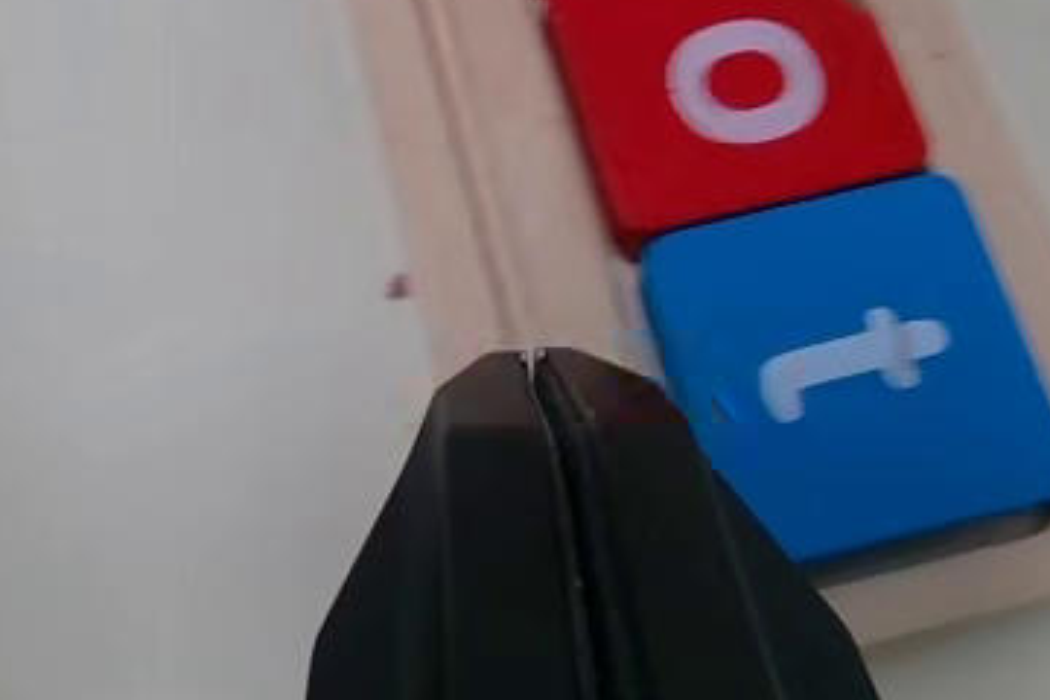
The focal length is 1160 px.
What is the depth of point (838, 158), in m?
0.110
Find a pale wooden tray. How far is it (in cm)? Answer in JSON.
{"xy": [520, 266], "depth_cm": 11.7}
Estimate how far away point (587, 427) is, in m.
0.075
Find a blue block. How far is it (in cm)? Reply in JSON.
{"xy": [850, 368], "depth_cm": 10.2}
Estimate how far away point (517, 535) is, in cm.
6.8
